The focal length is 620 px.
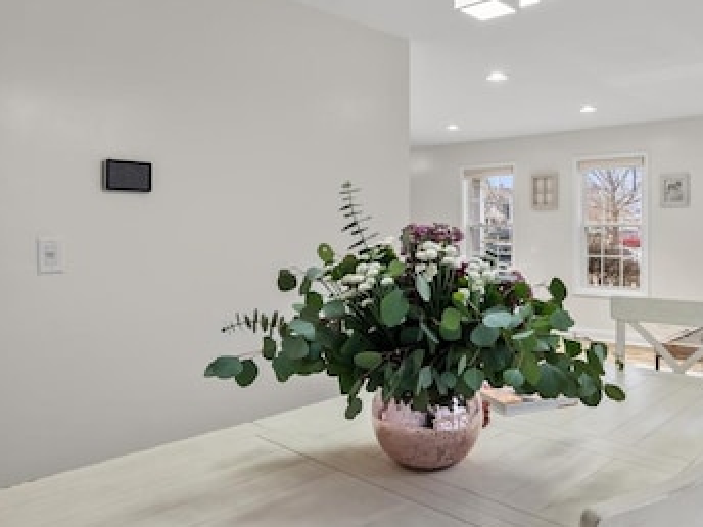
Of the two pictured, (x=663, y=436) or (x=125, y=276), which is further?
(x=125, y=276)

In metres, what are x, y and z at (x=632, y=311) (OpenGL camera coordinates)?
(1.09, -0.18, -2.29)

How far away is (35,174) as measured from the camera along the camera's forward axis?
2.15 meters

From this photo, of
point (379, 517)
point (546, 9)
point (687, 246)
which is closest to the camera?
point (379, 517)

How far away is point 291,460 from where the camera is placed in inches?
51.7

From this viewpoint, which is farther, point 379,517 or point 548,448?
point 548,448

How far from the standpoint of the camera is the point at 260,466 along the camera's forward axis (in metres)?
1.28

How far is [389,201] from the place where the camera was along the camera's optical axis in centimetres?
335

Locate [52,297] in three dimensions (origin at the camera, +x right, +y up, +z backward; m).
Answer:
(-0.99, -0.10, -2.20)

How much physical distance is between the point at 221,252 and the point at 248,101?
0.67 meters

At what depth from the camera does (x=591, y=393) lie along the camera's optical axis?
3.69 ft

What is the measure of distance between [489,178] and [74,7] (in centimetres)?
603

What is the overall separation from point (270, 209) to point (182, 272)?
0.50 m

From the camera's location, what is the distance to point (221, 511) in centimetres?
110

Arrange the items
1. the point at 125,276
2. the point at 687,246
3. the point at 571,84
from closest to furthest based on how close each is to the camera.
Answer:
the point at 125,276 → the point at 571,84 → the point at 687,246

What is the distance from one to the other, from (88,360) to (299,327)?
4.71 ft

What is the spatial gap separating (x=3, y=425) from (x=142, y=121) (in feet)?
3.68

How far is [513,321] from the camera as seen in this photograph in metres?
1.05

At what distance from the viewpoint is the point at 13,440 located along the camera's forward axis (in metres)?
2.14

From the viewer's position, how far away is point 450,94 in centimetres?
481

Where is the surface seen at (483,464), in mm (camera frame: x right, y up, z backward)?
(272, -405, -1259)

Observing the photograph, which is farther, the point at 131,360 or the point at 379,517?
the point at 131,360

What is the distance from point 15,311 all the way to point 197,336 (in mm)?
671
